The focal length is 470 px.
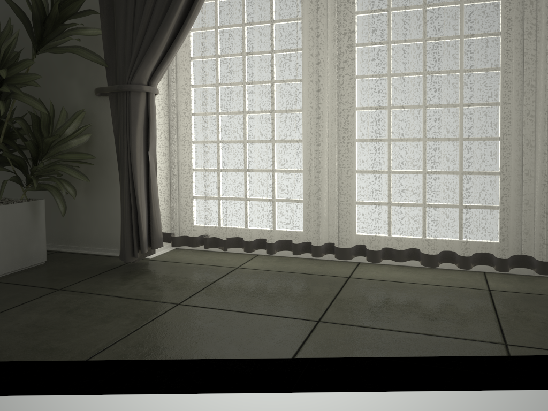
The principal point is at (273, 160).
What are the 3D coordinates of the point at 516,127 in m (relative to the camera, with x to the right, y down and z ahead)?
(1.04, -0.14, 2.02)

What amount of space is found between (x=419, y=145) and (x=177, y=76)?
4.21ft

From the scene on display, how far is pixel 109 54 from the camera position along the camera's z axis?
2529mm

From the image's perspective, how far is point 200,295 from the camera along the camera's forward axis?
6.64 feet

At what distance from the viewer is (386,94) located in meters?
2.13

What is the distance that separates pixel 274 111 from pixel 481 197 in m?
1.02

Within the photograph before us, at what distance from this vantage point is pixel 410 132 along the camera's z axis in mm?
2152

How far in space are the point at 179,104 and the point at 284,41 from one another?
65cm

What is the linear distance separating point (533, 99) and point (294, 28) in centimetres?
113

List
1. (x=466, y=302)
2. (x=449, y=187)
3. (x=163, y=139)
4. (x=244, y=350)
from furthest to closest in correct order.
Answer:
(x=163, y=139)
(x=449, y=187)
(x=466, y=302)
(x=244, y=350)

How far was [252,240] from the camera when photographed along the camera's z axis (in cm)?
239

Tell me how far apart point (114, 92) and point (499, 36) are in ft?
6.25

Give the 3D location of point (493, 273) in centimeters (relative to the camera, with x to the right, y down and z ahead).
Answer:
(108, 55, 232)

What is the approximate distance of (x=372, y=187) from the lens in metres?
2.16

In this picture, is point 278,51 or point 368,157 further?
point 278,51

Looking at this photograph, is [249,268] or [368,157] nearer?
[368,157]

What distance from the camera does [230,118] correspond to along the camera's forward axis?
2439mm

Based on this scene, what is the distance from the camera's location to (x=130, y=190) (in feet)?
7.58

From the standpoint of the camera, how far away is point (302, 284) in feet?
7.08

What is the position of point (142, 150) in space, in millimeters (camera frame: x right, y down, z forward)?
(-657, -53, 2354)

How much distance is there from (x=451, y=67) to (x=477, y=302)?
3.31 ft

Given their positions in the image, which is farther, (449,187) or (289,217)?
(289,217)

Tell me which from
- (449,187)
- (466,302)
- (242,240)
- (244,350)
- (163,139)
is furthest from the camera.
(163,139)
